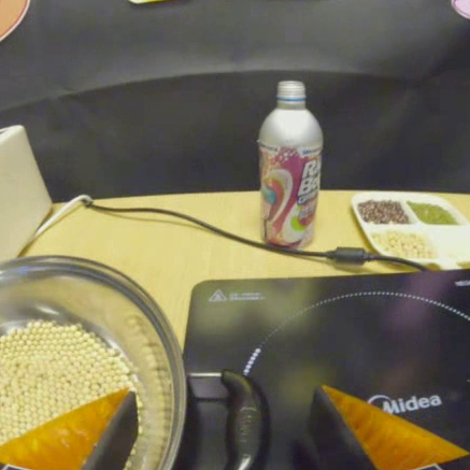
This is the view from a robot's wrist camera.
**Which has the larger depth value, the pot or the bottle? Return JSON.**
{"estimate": "bottle"}

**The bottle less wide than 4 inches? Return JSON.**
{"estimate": true}

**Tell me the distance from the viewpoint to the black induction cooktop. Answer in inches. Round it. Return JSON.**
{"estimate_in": 8}

